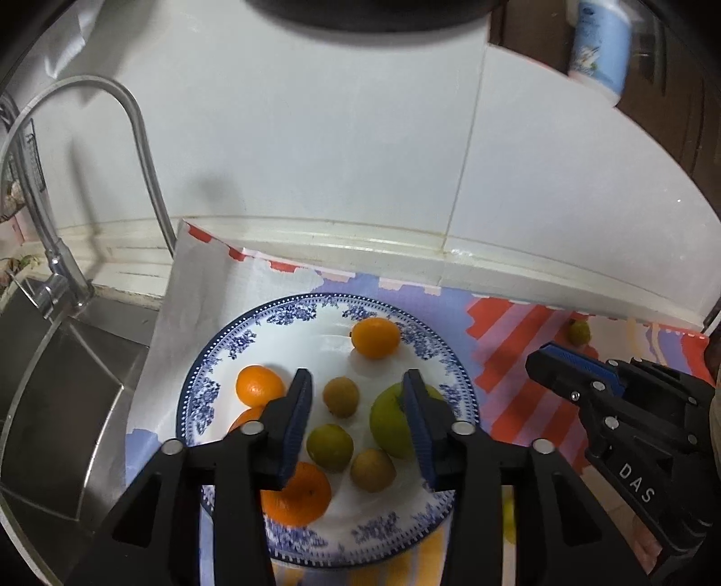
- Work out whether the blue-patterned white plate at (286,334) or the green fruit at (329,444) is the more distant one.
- The blue-patterned white plate
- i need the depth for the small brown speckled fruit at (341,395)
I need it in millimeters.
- 176 mm
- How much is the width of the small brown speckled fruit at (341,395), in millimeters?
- 24 mm
